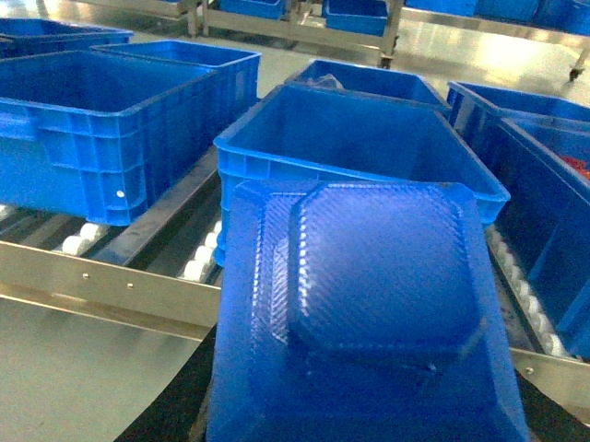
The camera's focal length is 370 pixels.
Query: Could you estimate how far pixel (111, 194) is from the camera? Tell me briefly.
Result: Judging by eye, pixel (111, 194) is 498mm from the camera.
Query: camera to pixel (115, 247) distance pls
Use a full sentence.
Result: From where the picture was taken, pixel (115, 247) is about 460mm away.
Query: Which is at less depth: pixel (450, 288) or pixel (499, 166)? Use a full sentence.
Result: Of pixel (450, 288) and pixel (499, 166), the shallower in depth is pixel (450, 288).
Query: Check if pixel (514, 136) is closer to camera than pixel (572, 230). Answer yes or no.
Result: no
